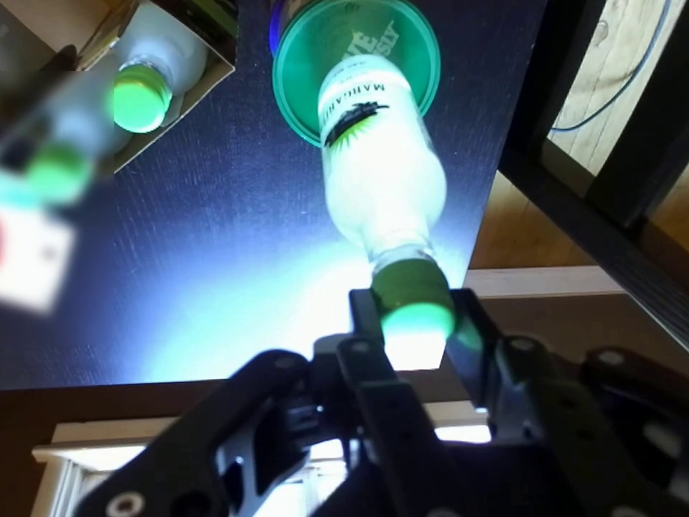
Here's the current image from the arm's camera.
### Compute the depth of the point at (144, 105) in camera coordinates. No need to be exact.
around 23 cm

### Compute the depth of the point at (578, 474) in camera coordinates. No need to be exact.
around 8 cm

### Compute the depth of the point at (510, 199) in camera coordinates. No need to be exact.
around 146 cm

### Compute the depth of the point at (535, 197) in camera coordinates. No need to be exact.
around 48 cm

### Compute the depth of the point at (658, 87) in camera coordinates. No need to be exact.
around 37 cm

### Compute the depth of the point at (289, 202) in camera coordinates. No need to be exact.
around 48 cm

